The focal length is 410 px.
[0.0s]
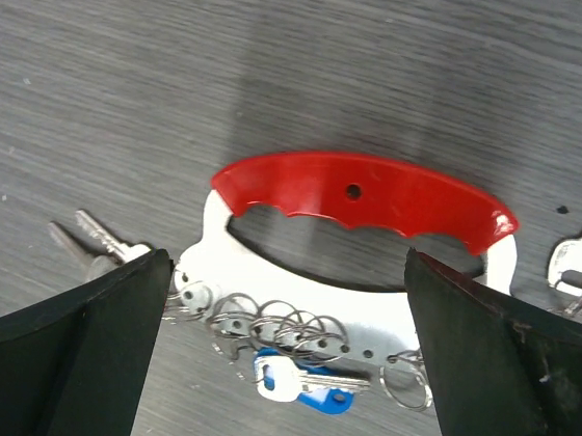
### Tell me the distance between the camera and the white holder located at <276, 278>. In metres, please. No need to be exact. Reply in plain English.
It's 0.18 m away.

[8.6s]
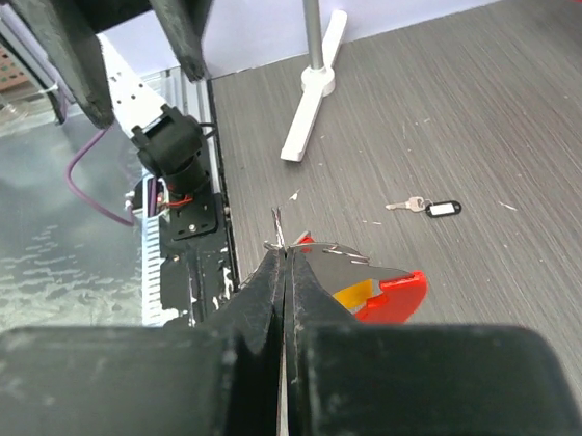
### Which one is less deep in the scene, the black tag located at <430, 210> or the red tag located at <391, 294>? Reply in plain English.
The red tag.

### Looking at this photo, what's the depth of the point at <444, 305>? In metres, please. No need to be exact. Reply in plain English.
Its depth is about 0.49 m.

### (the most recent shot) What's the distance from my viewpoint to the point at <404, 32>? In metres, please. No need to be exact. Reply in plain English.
The depth is 0.76 m.

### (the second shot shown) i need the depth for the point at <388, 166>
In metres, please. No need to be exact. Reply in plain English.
0.61 m or so.

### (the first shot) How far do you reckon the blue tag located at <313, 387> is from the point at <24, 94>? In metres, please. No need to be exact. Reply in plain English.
Approximately 0.19 m.

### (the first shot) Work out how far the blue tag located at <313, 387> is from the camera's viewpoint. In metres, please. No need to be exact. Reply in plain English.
It's roughly 0.19 m from the lens.

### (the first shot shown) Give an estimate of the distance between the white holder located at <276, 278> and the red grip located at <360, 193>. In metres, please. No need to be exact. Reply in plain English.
Approximately 0.05 m.

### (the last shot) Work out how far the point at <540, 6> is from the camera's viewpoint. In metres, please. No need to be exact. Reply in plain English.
Roughly 0.74 m from the viewpoint.

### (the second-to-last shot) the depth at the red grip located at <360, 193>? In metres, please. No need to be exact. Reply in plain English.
Looks like 0.16 m.

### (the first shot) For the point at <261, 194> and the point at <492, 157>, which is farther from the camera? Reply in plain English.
The point at <261, 194> is deeper.

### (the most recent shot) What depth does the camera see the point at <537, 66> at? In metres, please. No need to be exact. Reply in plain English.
It's 0.66 m away.

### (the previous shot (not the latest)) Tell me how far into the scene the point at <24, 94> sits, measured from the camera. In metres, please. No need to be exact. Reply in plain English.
The camera is 0.18 m from the point at <24, 94>.

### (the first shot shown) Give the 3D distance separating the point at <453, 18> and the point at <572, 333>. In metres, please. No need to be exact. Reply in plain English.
About 0.11 m.

